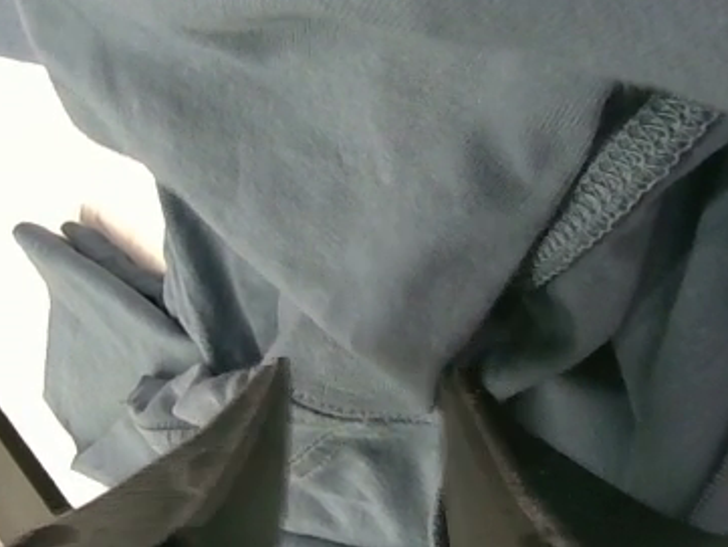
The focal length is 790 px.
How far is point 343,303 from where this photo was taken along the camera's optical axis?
0.146 meters

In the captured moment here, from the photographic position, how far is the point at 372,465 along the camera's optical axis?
0.635 ft

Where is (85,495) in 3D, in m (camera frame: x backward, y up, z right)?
(-0.435, -0.123, -0.154)

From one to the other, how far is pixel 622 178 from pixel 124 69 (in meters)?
0.103

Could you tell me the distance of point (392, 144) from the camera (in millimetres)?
129

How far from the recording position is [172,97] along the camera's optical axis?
15.7cm

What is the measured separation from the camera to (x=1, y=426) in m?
0.506

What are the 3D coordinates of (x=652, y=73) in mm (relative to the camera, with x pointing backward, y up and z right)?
(-81, 21, 30)

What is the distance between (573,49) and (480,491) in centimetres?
5.3

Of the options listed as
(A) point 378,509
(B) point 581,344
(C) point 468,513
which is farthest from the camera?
(A) point 378,509

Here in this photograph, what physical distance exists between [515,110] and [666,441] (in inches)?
2.49

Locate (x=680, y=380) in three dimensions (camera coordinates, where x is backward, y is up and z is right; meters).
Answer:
(-0.129, -0.018, 0.052)

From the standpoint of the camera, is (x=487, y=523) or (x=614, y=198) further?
(x=614, y=198)

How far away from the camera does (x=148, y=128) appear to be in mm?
162

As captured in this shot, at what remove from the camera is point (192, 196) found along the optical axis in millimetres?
165

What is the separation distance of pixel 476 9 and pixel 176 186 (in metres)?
0.098

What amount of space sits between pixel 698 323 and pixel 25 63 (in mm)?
284

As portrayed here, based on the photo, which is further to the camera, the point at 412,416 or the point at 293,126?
the point at 412,416

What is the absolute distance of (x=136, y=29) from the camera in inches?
5.98

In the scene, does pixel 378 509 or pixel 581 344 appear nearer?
pixel 581 344

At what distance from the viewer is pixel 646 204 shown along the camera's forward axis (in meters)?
0.116

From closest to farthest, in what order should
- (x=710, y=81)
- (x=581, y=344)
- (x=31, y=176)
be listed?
(x=710, y=81), (x=581, y=344), (x=31, y=176)
